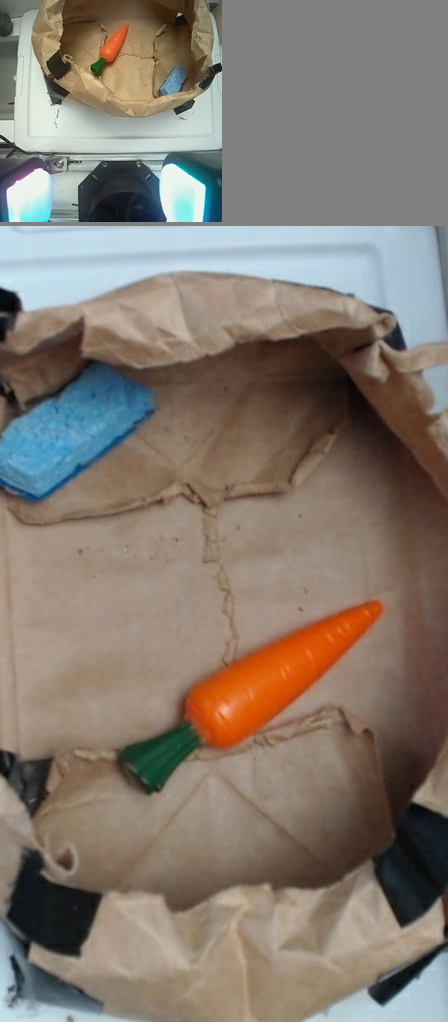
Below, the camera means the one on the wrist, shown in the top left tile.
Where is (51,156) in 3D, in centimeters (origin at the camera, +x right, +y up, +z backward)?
(-11.1, -8.5, -27.5)

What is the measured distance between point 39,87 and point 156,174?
27.8cm

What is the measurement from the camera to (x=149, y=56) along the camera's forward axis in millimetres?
302

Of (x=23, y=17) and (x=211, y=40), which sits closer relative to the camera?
(x=211, y=40)

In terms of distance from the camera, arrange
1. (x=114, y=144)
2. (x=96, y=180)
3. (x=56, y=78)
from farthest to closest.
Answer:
(x=114, y=144)
(x=96, y=180)
(x=56, y=78)

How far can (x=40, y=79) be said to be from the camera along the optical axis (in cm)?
28.7

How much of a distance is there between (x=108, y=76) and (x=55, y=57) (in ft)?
0.45

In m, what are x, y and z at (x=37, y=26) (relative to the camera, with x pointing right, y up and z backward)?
(-0.098, 0.114, -0.194)

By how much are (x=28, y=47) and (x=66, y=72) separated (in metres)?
0.18

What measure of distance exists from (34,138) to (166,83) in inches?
10.35

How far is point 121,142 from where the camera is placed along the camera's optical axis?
0.934 ft

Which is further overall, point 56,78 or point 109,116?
point 109,116

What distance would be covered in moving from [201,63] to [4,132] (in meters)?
0.35

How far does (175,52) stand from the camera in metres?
0.30

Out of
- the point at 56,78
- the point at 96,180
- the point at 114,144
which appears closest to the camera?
the point at 56,78

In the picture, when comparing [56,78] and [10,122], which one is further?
[10,122]

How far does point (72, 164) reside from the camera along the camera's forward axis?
0.28 metres

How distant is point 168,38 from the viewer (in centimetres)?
30.0

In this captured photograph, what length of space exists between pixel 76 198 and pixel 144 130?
0.18 m

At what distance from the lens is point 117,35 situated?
283mm

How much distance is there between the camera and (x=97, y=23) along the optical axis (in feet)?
0.98

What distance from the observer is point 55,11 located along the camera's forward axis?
193 millimetres

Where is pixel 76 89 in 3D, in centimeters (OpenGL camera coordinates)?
(-4.1, 2.6, -17.7)
